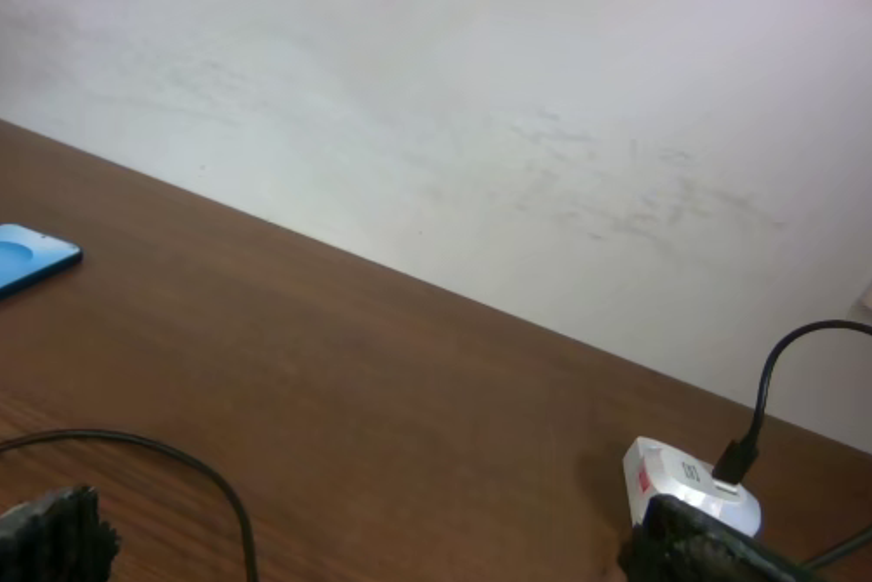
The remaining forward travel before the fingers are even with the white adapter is 20.5 centimetres.
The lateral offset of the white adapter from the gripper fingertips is 18.0 centimetres to the right.
